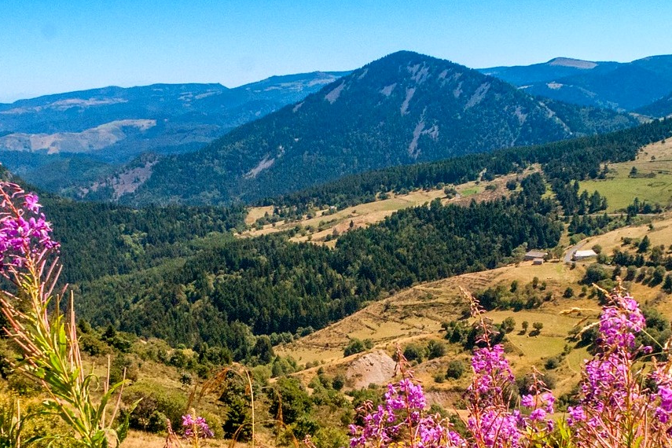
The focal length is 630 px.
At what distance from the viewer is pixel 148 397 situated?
136 feet

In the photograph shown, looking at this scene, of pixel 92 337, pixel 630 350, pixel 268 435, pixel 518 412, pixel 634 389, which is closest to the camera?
pixel 634 389

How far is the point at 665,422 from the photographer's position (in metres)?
4.49

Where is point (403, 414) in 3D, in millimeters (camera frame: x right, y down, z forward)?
(851, 2298, 7510)

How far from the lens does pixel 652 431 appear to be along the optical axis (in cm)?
425

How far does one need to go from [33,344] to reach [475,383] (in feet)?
14.9

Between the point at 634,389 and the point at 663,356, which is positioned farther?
the point at 663,356

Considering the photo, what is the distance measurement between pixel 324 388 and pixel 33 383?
74.5 metres

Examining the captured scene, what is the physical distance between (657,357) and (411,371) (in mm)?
2668

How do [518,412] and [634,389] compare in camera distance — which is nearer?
[634,389]

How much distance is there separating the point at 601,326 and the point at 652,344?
564 millimetres

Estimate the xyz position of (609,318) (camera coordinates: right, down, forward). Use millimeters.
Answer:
(2339, 811, 5101)

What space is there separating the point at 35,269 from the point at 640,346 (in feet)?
15.3

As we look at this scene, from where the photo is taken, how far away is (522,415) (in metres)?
6.98

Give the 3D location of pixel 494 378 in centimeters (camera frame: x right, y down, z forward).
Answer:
(185, 178, 704)

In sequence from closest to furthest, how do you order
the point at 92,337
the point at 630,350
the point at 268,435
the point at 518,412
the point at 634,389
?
the point at 634,389 → the point at 630,350 → the point at 518,412 → the point at 268,435 → the point at 92,337

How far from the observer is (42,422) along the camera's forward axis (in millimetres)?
17443

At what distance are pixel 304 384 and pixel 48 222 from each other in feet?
256

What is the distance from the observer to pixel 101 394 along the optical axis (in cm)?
433

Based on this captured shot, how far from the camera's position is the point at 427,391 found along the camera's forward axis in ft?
221

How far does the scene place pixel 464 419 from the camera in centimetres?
618

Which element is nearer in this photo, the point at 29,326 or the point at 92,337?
the point at 29,326

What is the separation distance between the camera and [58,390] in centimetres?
410
